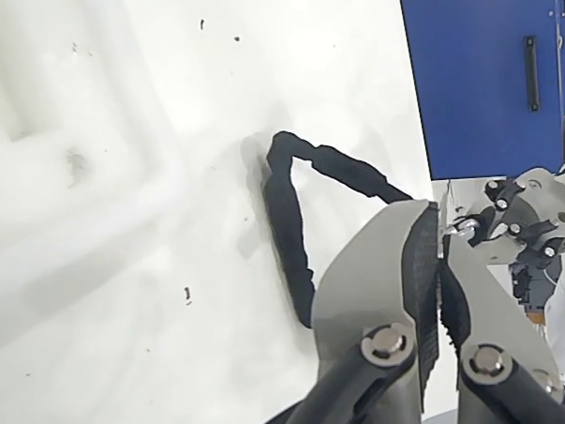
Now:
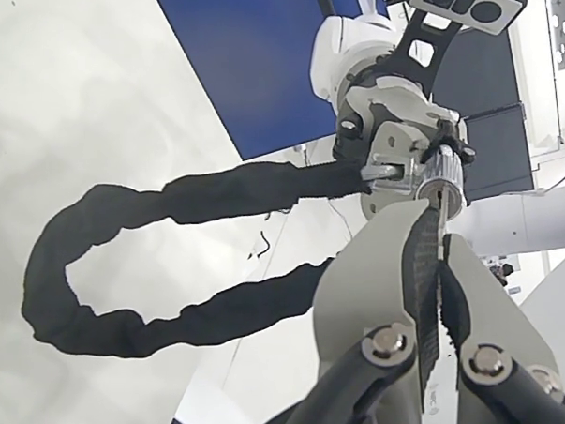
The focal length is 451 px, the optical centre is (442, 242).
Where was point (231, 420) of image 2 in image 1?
hidden
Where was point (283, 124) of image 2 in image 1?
[462, 157]
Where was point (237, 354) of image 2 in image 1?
hidden
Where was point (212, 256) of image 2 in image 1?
hidden
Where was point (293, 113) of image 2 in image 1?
[473, 151]
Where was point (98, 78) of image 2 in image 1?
[363, 106]
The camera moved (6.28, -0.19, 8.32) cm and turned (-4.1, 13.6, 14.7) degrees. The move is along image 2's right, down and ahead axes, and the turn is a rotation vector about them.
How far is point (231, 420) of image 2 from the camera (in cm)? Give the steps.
In image 1: hidden, so can't triangulate
Estimated depth ≈ 87.9 cm
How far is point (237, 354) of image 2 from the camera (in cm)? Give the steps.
In image 1: hidden, so can't triangulate
Estimated depth ≈ 152.9 cm
